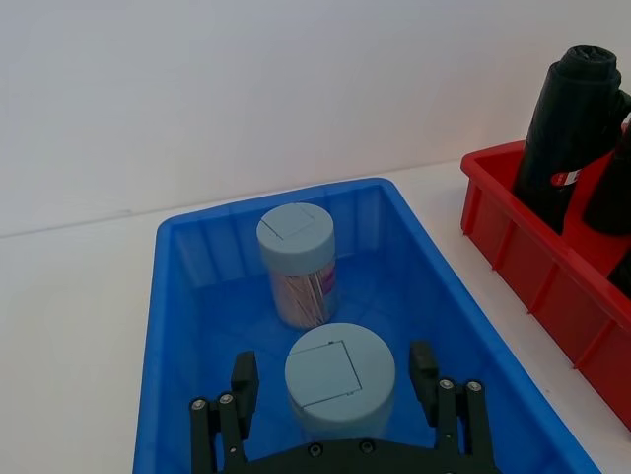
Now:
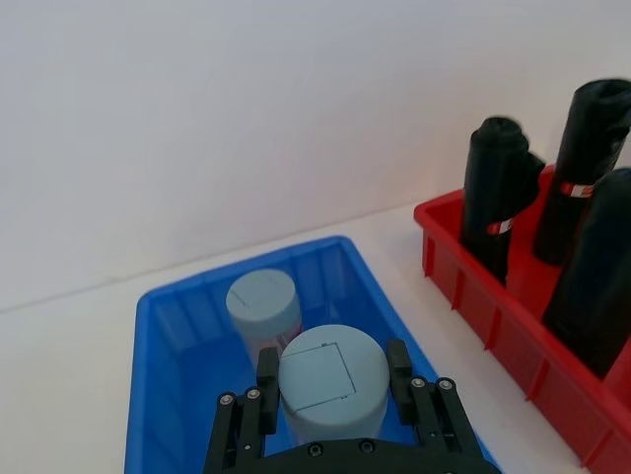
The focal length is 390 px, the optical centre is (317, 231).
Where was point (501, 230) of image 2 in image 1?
[566, 181]
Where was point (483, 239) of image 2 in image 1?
[543, 191]
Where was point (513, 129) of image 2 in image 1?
[604, 58]
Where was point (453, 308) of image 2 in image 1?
[493, 269]
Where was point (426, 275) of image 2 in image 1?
[464, 233]
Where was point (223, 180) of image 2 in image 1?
[254, 113]
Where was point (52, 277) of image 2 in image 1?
[68, 204]
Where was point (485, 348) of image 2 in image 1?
[528, 311]
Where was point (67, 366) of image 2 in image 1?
[80, 294]
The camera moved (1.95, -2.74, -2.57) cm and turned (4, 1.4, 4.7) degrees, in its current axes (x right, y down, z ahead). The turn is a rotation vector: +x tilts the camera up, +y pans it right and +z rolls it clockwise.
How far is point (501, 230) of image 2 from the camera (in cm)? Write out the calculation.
In image 1: (566, 181)
Lens distortion: small
With the camera's turn undone = (566, 181) rotated by (-4, -1.4, -4.7) degrees = (547, 190)
Shift in x = 547 - 501 = 46 px
Pixels from centre = 547 - 317 = 230 px
Depth = (focal length · move right - pixels from centre · move ahead) / shift = (390 · 1.95 - 230 · (-2.57)) / 46 = (760.5 - (-591.1)) / 46 = 1351.6 / 46 = 29.4 cm
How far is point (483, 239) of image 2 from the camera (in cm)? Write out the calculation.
In image 1: (543, 191)
Lens distortion: small
With the camera's turn undone = (543, 191) rotated by (-4, -1.4, -4.7) degrees = (526, 201)
Shift in x = 526 - 483 = 43 px
Pixels from centre = 526 - 317 = 209 px
Depth = (focal length · move right - pixels from centre · move ahead) / shift = (390 · 1.95 - 209 · (-2.57)) / 43 = (760.5 - (-537.13)) / 43 = 1297.63 / 43 = 30.2 cm
